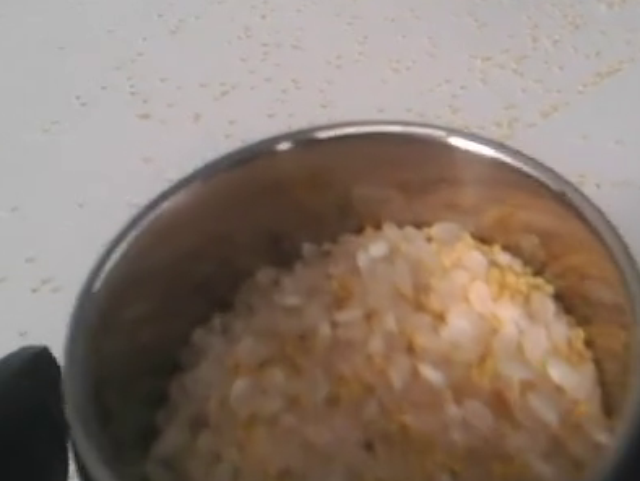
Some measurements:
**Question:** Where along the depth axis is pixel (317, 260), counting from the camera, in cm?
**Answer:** 13.7

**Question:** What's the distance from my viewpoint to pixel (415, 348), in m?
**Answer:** 0.120

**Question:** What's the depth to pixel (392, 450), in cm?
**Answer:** 11.0

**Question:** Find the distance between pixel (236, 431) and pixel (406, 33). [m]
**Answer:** 0.209

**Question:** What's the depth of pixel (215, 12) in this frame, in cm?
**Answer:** 32.1

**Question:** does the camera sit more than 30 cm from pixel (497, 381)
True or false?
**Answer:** False.

